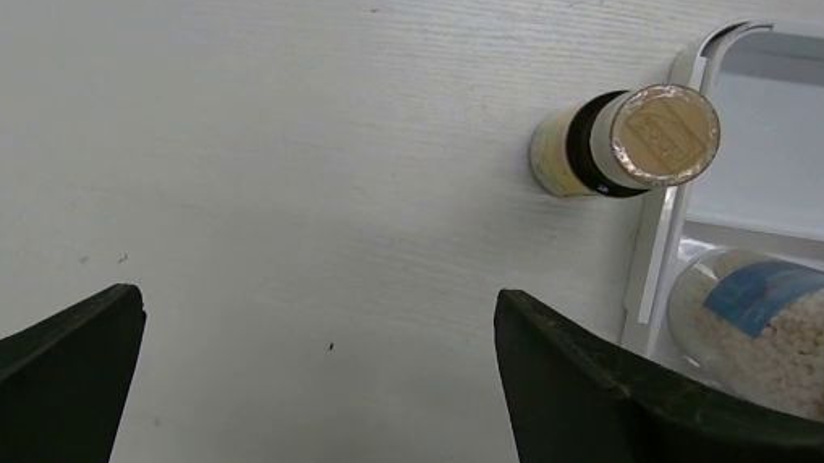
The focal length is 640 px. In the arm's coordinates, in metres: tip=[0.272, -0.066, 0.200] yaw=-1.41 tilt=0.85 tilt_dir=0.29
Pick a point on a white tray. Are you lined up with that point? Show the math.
White tray: at (782, 191)
Spot straight below the gripper: (386, 246)
Offset right in the picture: about 0.186 m
Offset up in the picture: about 0.028 m
Picture right, in the arm's axes = (cos(yaw), sin(yaw)) = (cos(-1.41), sin(-1.41)) = (0.160, -0.987)
Picture up, in the arm's axes = (-sin(yaw), cos(yaw)) = (0.987, 0.160)
Move = offset right * picture right + offset up * picture up = 0.186 * (0.160, -0.987) + 0.028 * (0.987, 0.160) = (0.057, -0.179) m
Goal = tip + move = (0.272, -0.066) + (0.057, -0.179) = (0.329, -0.245) m
Distance to move = sqrt(0.057^2 + (-0.179)^2) = 0.188 m
Lined up (within 0.02 m)? 0.188 >= 0.02, so no
